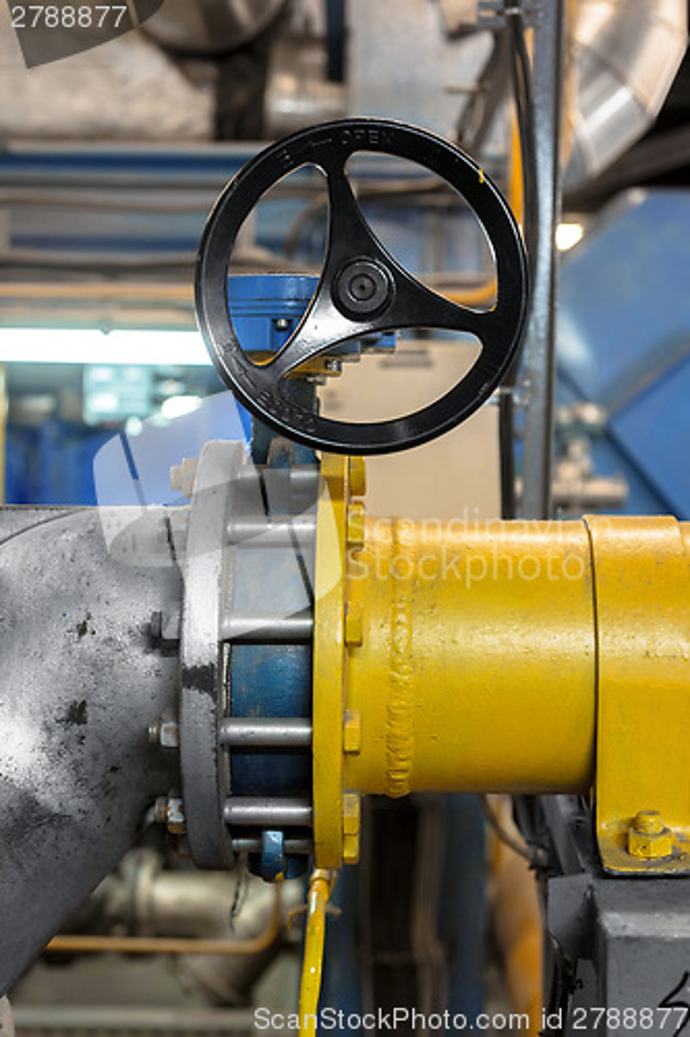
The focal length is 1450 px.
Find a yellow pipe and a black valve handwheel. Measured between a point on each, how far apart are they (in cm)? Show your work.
Yellow pipe: at (471, 658), depth ≈ 116.2 cm
Black valve handwheel: at (359, 289), depth ≈ 111.6 cm
Difference in the image plane ≈ 30.1 cm
Depth difference = 116.2 − 111.6 = 4.6 cm
Straight-line distance = √(difference in the image plane² + depth difference²) = √(30.1² + 4.6²) = 30.4 cm
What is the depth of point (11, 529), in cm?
123.8
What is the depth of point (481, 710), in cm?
116.5
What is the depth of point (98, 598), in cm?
117.5
